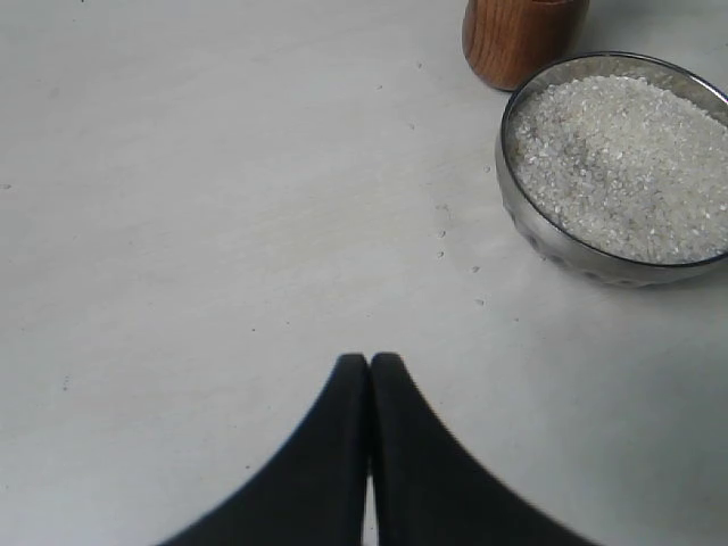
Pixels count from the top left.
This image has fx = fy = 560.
the depth at the point at (530, 34) (mm)? Return JSON.
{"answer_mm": 346}
Is the camera closer to the point at (526, 220) than to the point at (23, 68)? Return JSON.
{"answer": true}
What distance is there between the point at (526, 220) and the point at (179, 212) (mm)? Return JSON.
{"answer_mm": 207}
How far is the point at (152, 184) from where the picture was taken (mm)? Return JSON.
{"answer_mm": 358}
What depth would a depth sensor at the camera report for the point at (159, 331) (mm)? Return JSON.
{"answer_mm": 312}
Could you tell me how far apart the point at (530, 34) and the point at (23, 68) really are (mm)? Return JSON.
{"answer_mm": 350}
Estimate the distance from the camera to the point at (725, 303). Use mm. Return JSON.
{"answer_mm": 326}
What's the depth to the point at (179, 212) (mm)? Return JSON.
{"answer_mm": 349}
